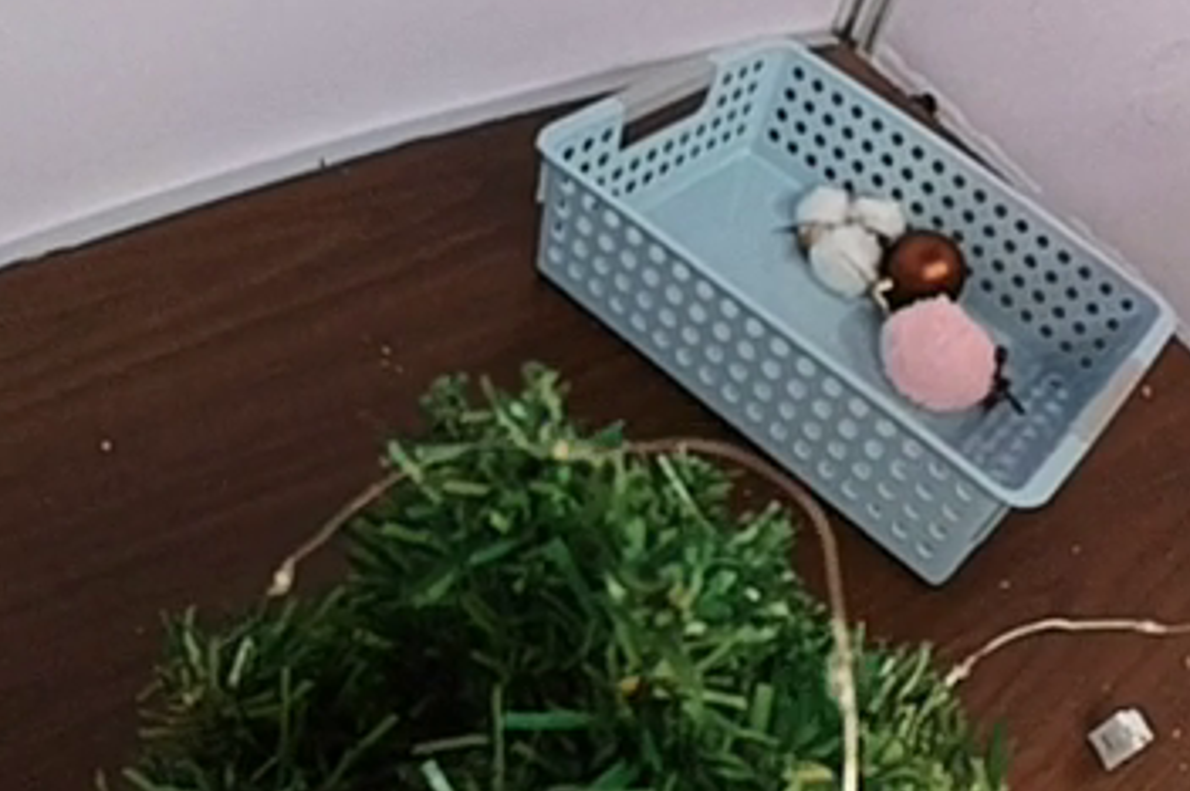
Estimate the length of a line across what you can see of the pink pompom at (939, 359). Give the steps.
True size: about 6.4 cm
Endpoints: (895, 315), (981, 401)
Size in the image = sqrt((981 - 895)^2 + (401 - 315)^2) = 122 px
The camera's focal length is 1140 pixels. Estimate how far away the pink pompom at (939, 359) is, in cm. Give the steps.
Distance from the camera = focal length * true size / size in the image = 1140 * 6.4 / 122 = 59.8 cm
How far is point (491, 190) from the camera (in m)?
0.633
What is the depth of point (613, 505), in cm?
16.9
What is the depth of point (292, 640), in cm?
19.6
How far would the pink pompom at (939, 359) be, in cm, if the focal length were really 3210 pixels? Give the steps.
Distance from the camera = focal length * true size / size in the image = 3210 * 6.4 / 122 = 168.4 cm
